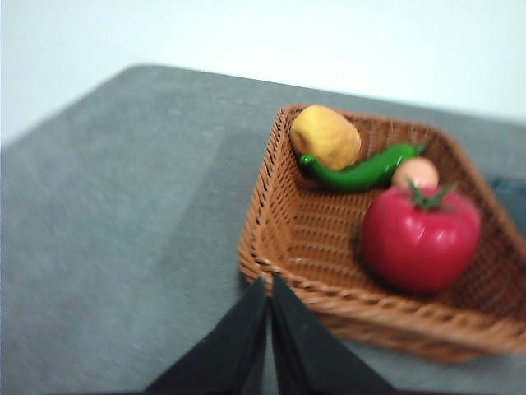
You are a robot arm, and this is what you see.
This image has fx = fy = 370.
Input: First claim: the glossy red tomato located at 420,238 is not nearer the camera than the green pepper located at 366,169. Second claim: the green pepper located at 366,169 is not nearer the camera than the glossy red tomato located at 420,238. Which is accurate, the second claim or the first claim?
Output: the second claim
Input: Which way should I slide the picture under the crop box to centre the green pepper located at 366,169, left or right?
Output: left
